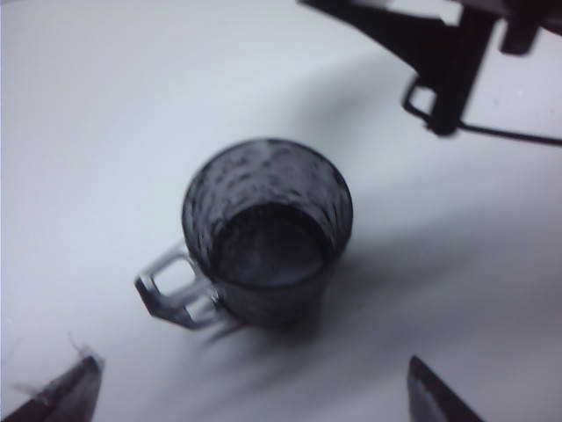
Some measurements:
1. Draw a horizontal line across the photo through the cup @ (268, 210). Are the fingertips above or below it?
Below.
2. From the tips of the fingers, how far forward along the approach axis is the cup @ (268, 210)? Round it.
Roughly 16 centimeters.
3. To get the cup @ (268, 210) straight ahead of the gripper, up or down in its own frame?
Down.
